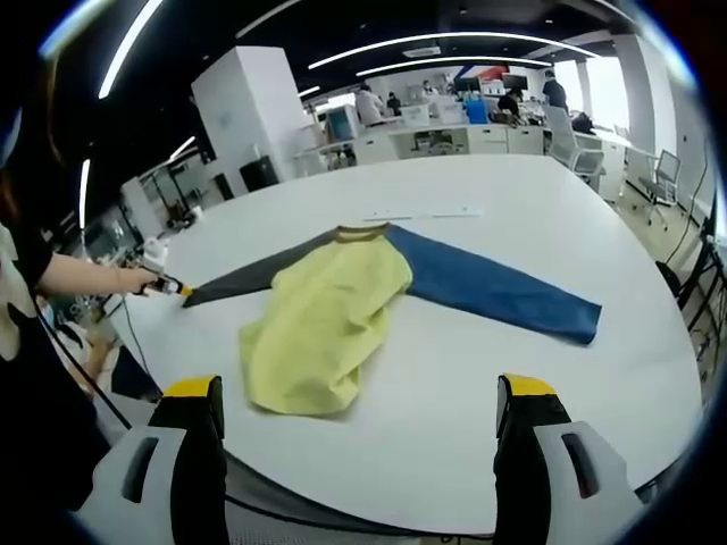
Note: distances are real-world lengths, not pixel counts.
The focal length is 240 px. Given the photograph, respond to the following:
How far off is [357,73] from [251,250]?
641.3 cm

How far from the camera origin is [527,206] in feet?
1.545

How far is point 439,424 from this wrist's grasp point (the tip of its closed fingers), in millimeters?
146

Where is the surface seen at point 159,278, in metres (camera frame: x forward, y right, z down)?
(0.454, -0.500, 0.013)

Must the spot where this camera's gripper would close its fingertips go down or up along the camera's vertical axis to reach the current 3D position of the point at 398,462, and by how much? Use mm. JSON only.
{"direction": "down", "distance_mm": 133}

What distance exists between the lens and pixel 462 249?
41.4 centimetres

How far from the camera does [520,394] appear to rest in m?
0.072

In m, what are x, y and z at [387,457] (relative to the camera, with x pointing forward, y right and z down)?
(0.191, 0.030, 0.186)

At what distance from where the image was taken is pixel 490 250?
39.0cm

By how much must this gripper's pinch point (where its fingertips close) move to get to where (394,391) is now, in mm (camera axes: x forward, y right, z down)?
(123, 30, 79)

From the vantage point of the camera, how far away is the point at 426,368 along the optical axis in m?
0.262

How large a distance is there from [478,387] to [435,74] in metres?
6.690

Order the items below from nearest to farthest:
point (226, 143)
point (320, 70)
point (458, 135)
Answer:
point (226, 143), point (458, 135), point (320, 70)

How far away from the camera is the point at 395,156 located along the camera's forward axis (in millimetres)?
2232

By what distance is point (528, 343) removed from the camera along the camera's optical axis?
0.775 ft

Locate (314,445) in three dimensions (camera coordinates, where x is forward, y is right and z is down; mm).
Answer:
(217, -50, 193)

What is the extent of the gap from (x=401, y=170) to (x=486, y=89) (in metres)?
5.374

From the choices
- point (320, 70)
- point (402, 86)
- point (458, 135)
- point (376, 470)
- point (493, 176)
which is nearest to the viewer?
point (376, 470)

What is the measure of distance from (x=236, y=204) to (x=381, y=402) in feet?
4.608

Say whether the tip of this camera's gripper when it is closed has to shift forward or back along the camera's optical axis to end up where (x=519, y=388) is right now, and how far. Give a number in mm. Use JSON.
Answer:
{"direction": "back", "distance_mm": 52}

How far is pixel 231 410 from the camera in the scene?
0.270 m

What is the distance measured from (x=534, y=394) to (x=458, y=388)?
0.601ft

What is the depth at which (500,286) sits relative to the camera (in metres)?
0.318

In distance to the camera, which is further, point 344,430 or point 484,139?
point 484,139

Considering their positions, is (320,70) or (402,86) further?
(402,86)

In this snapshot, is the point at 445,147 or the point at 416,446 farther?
the point at 445,147

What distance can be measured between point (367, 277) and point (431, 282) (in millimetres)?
111
